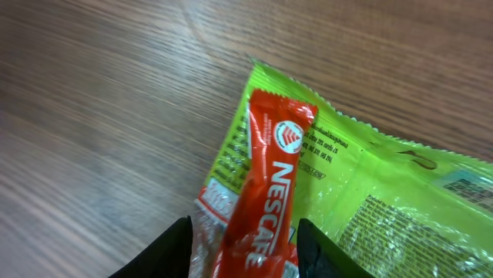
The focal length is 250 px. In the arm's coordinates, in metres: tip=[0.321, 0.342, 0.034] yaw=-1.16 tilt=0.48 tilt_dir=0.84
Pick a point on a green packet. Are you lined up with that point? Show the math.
Green packet: at (394, 195)
Where the gripper would land: (248, 223)
Error right in the picture ≈ 0.064 m
Error up in the picture ≈ 0.009 m
Picture right, in the arm's axes = (cos(yaw), sin(yaw)) = (cos(-1.16), sin(-1.16)) = (0.399, -0.917)
Picture up, in the arm's axes = (-sin(yaw), cos(yaw)) = (0.917, 0.399)
Move = error right · picture right + error up · picture up = 0.064 · (0.399, -0.917) + 0.009 · (0.917, 0.399) = (0.034, -0.055) m
New position = tip + move = (0.321, 0.342) + (0.034, -0.055) = (0.355, 0.287) m
Distance to move = √(0.034² + (-0.055)²) = 0.065 m
Lined up (within 0.02 m)? 0.065 ≥ 0.02, so no
